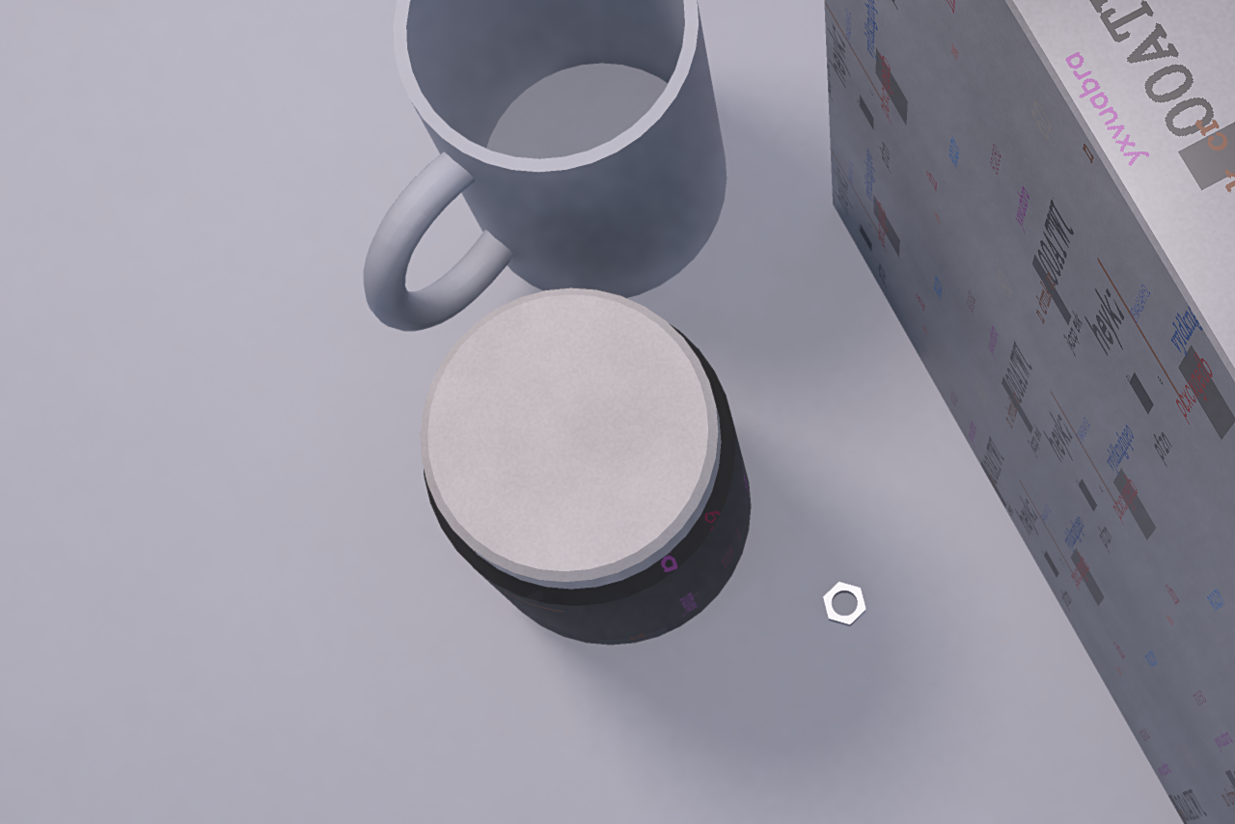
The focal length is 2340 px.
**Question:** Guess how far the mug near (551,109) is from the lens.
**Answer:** Around 63.1cm

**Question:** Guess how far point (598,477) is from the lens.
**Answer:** Around 50.8cm

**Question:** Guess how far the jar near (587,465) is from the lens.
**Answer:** Around 50.9cm

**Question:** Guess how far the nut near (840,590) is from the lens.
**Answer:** Around 59.4cm

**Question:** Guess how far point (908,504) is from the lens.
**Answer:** Around 60.2cm

